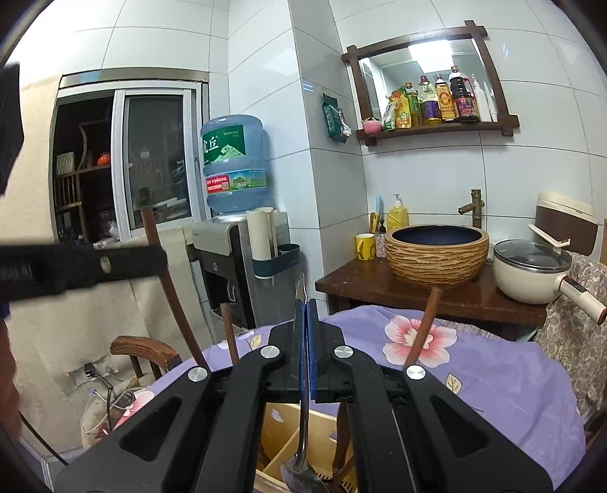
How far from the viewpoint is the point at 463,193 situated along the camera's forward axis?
807 millimetres

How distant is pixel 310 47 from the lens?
30.11 inches

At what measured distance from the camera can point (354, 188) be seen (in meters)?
1.036

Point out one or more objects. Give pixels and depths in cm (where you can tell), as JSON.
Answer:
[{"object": "metal spoon", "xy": [302, 436]}, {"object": "caddy", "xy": [283, 429], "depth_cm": 17.8}]

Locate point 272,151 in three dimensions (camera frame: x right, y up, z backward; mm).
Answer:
(-130, 391, -924)

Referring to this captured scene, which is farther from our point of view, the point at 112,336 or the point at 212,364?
the point at 112,336

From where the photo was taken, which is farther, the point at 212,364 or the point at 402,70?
the point at 402,70

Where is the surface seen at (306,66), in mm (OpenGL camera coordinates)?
(14, 730, -753)

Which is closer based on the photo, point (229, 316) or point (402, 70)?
point (229, 316)

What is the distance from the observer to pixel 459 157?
0.778 m

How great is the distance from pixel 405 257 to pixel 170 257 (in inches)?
36.20

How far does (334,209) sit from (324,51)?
31.29 inches

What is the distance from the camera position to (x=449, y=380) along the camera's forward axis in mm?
287

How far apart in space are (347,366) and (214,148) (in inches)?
34.55

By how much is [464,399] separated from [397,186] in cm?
94.7

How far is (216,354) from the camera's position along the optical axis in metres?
0.454

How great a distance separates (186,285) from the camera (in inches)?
37.90

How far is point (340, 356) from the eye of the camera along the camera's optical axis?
7.7 centimetres
